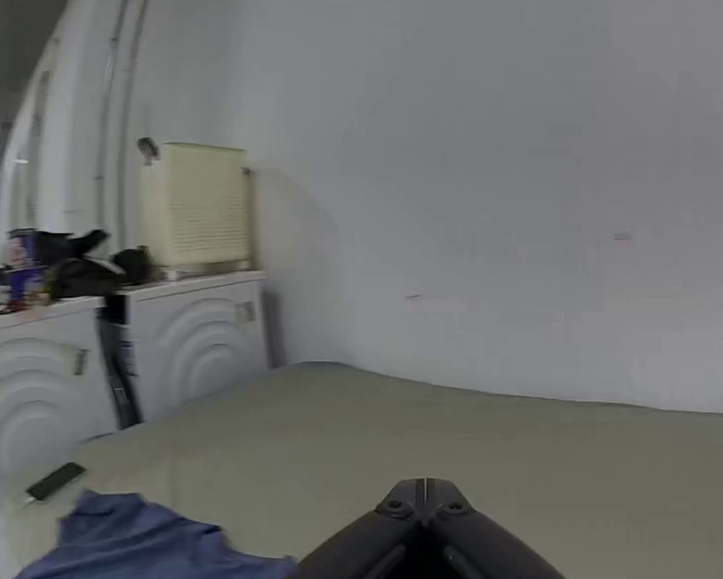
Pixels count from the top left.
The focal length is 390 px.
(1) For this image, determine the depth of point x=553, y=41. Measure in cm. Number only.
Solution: 91.4
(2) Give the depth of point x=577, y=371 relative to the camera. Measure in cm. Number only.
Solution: 97.3
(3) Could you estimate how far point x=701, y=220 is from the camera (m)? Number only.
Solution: 0.742
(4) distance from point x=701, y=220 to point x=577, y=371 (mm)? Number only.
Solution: 559
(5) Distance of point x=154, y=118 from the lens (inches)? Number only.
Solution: 72.0
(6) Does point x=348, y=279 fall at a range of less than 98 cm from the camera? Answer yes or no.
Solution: No.
